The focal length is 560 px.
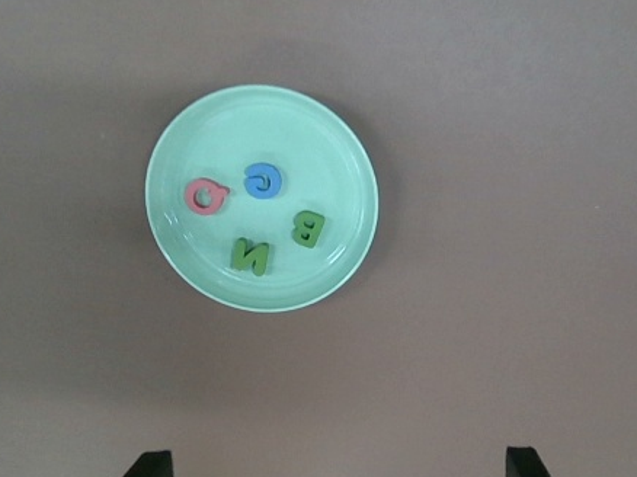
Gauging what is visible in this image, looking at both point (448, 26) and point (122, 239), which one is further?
point (122, 239)

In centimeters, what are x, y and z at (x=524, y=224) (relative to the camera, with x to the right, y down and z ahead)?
(18.8, -1.3, 49.9)

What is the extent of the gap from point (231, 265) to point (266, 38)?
199mm

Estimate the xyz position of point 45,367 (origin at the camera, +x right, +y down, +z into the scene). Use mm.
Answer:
(-267, 127, 578)

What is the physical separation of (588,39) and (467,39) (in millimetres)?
101

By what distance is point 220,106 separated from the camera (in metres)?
0.478

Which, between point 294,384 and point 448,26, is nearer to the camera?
point 448,26

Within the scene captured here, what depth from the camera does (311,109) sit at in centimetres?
47.2

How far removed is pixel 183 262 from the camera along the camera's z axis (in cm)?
51.5

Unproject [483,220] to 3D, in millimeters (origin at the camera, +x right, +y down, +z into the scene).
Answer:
(150, -17, 501)

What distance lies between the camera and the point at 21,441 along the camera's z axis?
60.6 cm

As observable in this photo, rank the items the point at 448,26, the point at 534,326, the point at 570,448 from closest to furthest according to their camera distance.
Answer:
the point at 448,26, the point at 534,326, the point at 570,448

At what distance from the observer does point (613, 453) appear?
22.03 inches

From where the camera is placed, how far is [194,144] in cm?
49.7

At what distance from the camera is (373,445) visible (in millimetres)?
577

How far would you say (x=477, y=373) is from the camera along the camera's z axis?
1.787ft

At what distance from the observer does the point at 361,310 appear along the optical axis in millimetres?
535

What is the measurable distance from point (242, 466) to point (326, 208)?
295 mm

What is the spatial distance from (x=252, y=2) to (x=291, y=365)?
0.331m

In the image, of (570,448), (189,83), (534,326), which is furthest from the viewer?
(570,448)

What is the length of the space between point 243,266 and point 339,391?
0.161 metres

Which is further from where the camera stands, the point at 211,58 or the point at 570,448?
the point at 570,448

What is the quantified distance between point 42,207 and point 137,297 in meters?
0.114
